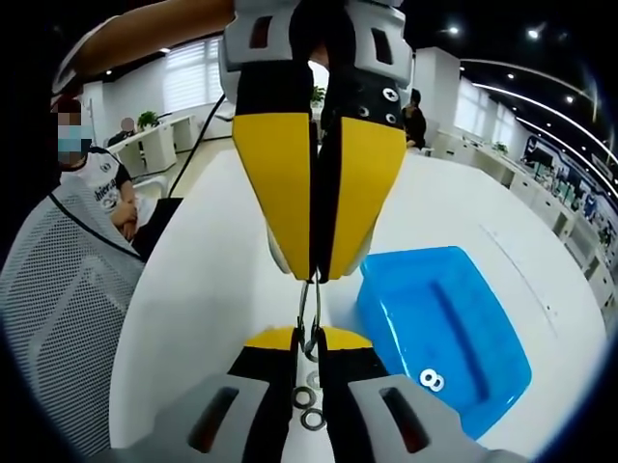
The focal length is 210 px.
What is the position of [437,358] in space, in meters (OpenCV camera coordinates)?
(0.112, 0.109, 0.130)

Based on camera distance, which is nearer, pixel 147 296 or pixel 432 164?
pixel 147 296

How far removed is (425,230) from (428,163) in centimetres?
46.6

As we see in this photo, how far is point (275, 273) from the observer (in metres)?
0.208

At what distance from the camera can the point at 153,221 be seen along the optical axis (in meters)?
0.574

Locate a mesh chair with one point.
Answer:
[58,289]

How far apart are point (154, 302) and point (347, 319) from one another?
0.197 meters

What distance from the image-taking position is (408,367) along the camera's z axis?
0.419ft

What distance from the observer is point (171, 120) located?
3008mm

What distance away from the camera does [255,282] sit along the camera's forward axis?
19.7 cm

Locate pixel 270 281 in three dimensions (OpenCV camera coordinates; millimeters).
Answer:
(-41, 46, 200)

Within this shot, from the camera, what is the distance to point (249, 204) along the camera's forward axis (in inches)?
12.37

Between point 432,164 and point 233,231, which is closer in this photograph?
point 233,231

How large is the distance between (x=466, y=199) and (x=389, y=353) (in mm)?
486

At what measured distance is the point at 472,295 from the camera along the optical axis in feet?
0.480

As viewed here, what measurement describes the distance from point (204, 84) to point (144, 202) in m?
3.995

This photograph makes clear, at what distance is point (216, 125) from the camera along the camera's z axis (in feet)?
11.487

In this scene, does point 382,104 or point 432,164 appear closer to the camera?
point 382,104
